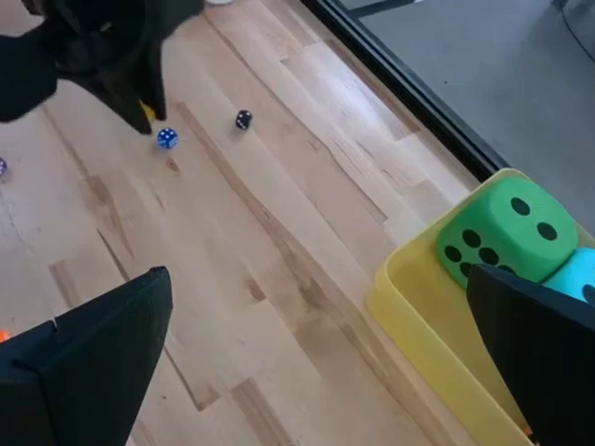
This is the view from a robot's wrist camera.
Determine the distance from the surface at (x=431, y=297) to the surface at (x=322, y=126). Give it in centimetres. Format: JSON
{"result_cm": 20.8}
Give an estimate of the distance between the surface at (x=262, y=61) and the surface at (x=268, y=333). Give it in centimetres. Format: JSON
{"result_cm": 31.6}
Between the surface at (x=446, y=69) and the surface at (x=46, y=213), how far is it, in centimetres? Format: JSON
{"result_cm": 205.8}
